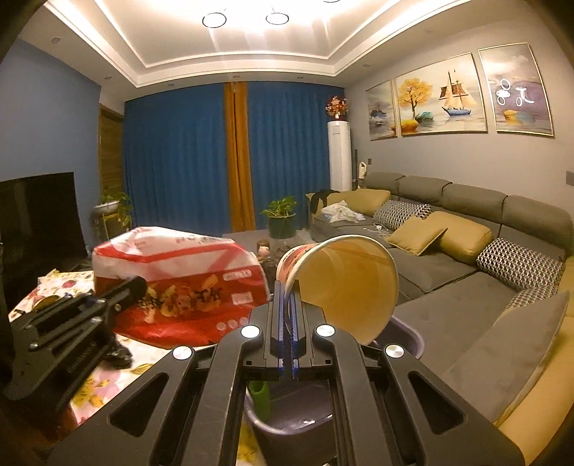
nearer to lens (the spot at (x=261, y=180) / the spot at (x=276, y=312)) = spot at (x=276, y=312)
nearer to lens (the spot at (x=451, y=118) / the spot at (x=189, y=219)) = spot at (x=451, y=118)
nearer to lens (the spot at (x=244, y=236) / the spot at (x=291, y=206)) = spot at (x=291, y=206)
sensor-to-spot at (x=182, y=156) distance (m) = 2.9
